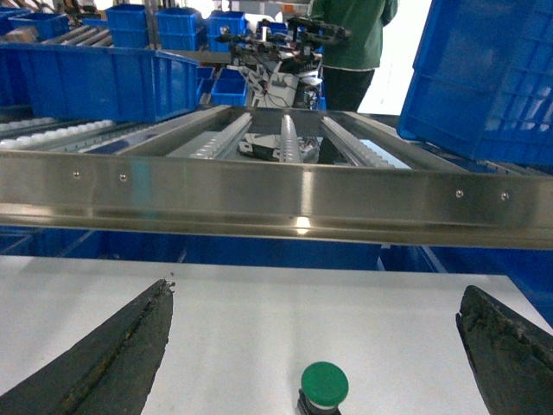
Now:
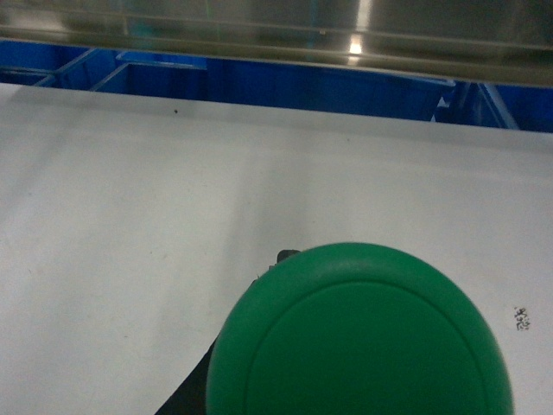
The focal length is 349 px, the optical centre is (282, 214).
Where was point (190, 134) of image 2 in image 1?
[186, 293]
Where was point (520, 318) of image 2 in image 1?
out of view
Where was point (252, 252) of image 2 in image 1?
[250, 396]
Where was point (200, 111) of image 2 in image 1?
[193, 272]
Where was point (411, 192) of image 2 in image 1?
[372, 330]
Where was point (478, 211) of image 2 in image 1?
[426, 342]
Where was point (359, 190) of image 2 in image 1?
[331, 332]
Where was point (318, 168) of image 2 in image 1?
[295, 315]
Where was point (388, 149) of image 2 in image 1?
[348, 295]
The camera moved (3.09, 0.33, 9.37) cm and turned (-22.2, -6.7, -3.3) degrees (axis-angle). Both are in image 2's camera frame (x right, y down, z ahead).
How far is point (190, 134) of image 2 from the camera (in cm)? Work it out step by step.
In image 1: (186, 293)
Lens distortion: small
Without the rotation = (186, 293) rotated by (22.2, 6.7, 3.3) degrees = (229, 151)
Disparity in x = 229 - 190 = 39 px
Pixels from centre = 229 - 282 = -53 px
Depth = (focal length * move right - pixels from centre * move ahead) / disparity = (349 * 3.09 - (-53) * 9.37) / 39 = (1078.41 - (-496.61)) / 39 = 1575.02 / 39 = 40.4 cm
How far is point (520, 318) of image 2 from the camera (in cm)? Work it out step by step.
In image 1: out of view, so can't triangulate
Depth ~ 27.1 cm
